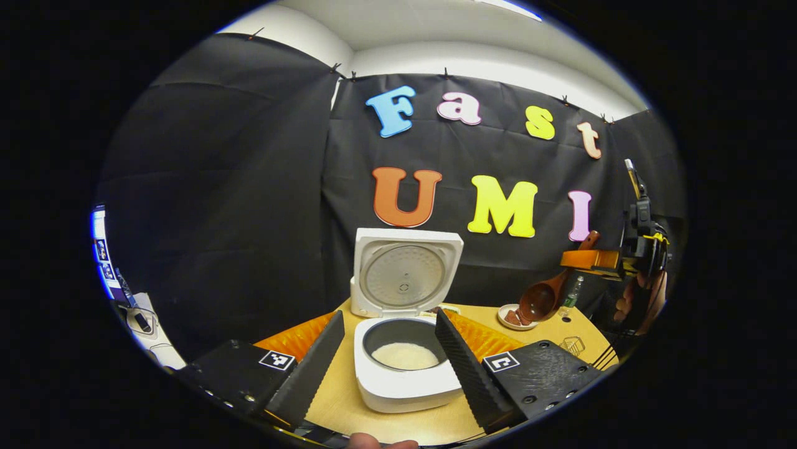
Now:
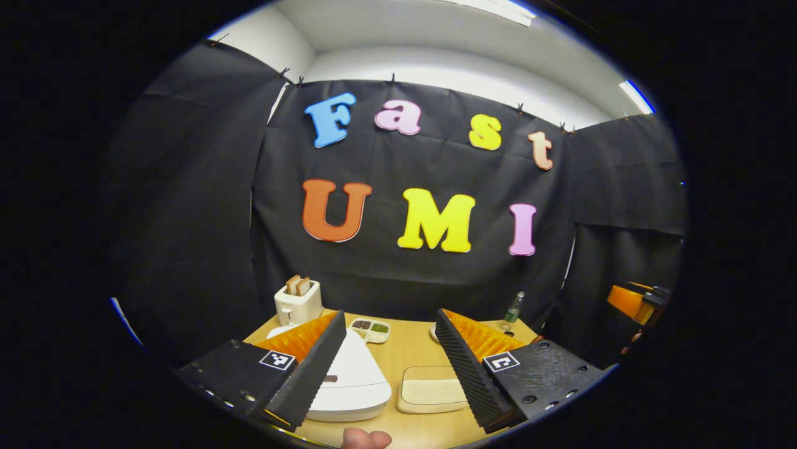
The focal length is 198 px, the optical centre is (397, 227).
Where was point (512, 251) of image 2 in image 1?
[571, 236]
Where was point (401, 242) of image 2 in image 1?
[471, 227]
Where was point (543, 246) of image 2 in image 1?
[599, 232]
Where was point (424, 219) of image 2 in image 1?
[492, 205]
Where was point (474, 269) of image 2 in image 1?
[539, 254]
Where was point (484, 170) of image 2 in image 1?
[542, 158]
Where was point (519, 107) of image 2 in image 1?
[564, 99]
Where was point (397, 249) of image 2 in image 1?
[468, 233]
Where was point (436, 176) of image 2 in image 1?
[501, 163]
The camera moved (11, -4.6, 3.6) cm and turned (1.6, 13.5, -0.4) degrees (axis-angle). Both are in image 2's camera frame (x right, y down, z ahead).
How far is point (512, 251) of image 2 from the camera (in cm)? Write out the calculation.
Match in image 1: (571, 236)
Lens distortion: too large to triangulate
Depth by eye ~ 82.0 cm
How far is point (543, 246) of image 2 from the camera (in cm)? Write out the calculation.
Match in image 1: (599, 232)
Lens distortion: too large to triangulate
Depth by eye ~ 77.6 cm
